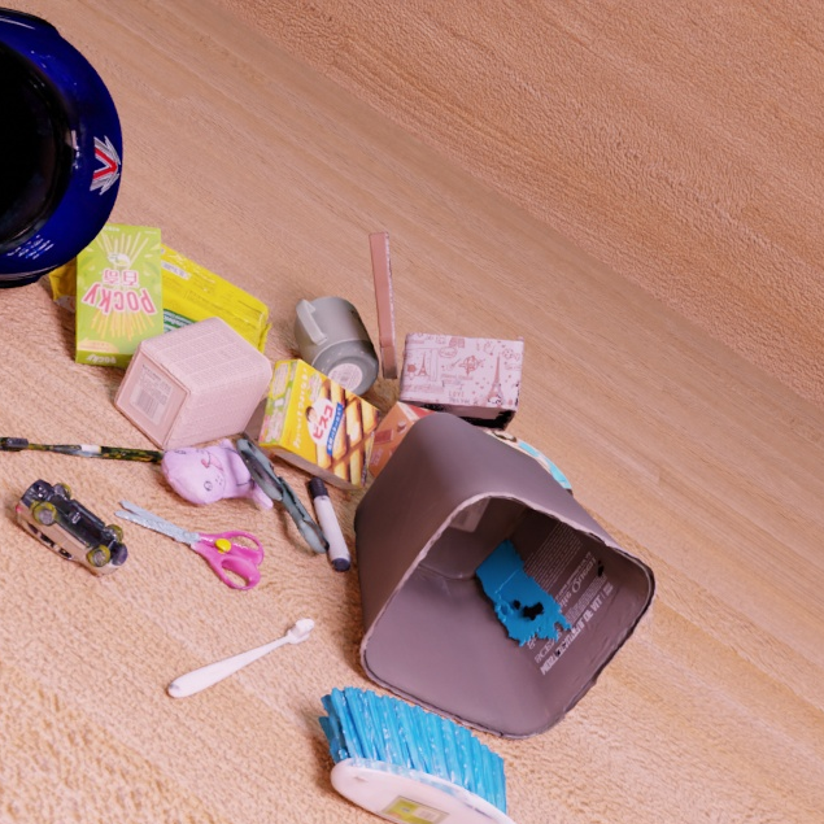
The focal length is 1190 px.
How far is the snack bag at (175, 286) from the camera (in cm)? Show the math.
Edge pixels: (75, 329), (268, 308)
Actual span parallel to the image plane ≈ 20.6 cm
Span in the image = √((268 − 75)² + (329 − 308)²) = 194 px
Distance = focal length × actual span / span in the image = 1190 × 20.6 / 194 = 126.4 cm
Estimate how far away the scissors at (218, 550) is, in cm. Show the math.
Edge pixels: (122, 501), (255, 586)
Actual span parallel to the image plane ≈ 12.9 cm
Span in the image = √((255 − 122)² + (586 − 501)²) = 158 px
Distance = focal length × actual span / span in the image = 1190 × 12.9 / 158 = 97.2 cm
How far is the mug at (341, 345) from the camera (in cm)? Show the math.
Edge pixels: (316, 298), (362, 396)
Actual span parallel to the image plane ≈ 12.5 cm
Span in the image = √((362 − 316)² + (396 − 298)²) = 108 px
Distance = focal length × actual span / span in the image = 1190 × 12.5 / 108 = 137.7 cm
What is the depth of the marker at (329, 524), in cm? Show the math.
Edge pixels: (313, 478), (345, 571)
Actual span parallel to the image plane ≈ 9.3 cm
Span in the image = √((345 − 313)² + (571 − 478)²) = 98 px
Distance = focal length × actual span / span in the image = 1190 × 9.3 / 98 = 112.9 cm
